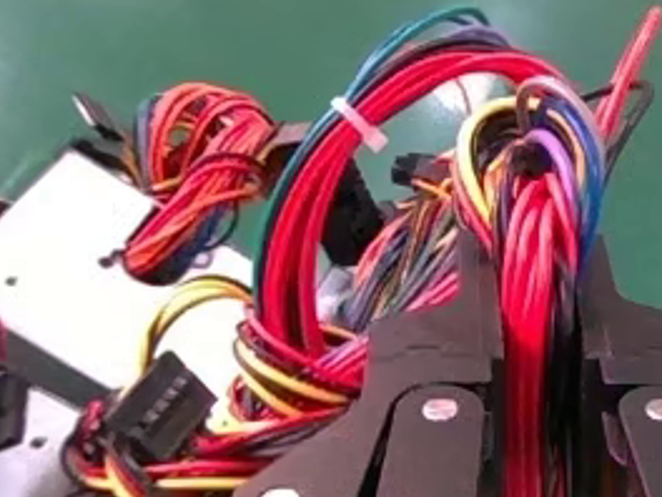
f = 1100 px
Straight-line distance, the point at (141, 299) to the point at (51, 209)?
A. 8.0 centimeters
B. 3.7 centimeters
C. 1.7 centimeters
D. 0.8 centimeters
B.
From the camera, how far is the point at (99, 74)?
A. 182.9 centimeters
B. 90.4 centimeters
A.
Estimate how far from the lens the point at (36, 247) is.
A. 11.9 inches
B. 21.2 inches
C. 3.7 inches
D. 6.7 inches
A.
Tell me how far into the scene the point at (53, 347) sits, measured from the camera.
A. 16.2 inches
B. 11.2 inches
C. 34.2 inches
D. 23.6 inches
B.
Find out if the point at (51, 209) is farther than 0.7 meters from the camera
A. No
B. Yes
A.
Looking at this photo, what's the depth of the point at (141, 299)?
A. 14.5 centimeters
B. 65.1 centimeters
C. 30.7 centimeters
C.
